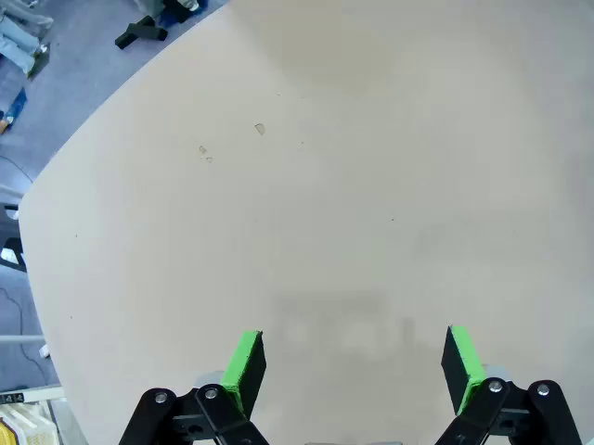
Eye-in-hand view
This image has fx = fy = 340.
Q: Find the distance between the spot at pixel column 155, row 282 and the camera. (in meters) Answer in JSON.
A: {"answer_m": 0.288}
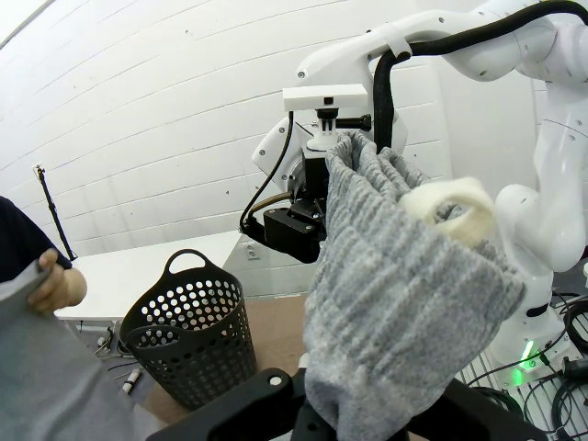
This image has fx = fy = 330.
Q: Find the distance between the spot at pixel column 39, row 217 and the camera. (in meters) Answer in JSON.
A: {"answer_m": 2.067}
